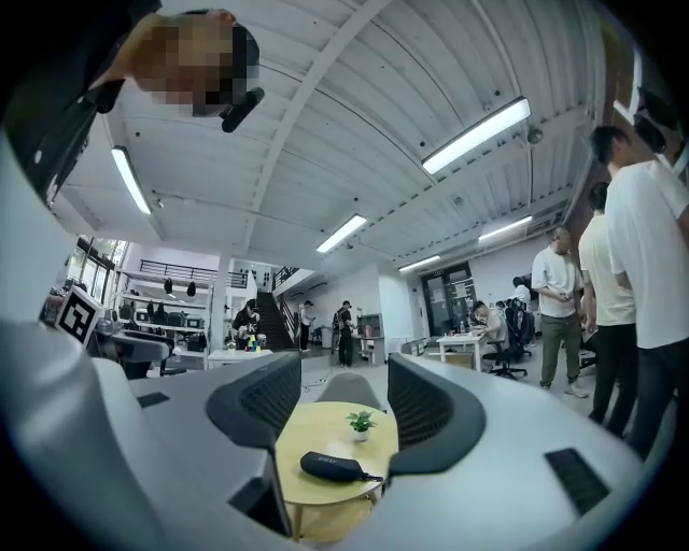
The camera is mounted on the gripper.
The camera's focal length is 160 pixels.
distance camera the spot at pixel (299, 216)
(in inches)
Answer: 105.0 in
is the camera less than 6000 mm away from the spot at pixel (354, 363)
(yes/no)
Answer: yes
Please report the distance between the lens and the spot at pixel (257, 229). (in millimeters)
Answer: 2848 mm
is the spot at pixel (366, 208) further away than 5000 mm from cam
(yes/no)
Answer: no
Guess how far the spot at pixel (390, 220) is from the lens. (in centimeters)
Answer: 282.9 cm
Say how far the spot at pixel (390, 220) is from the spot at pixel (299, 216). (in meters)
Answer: 1.616 m
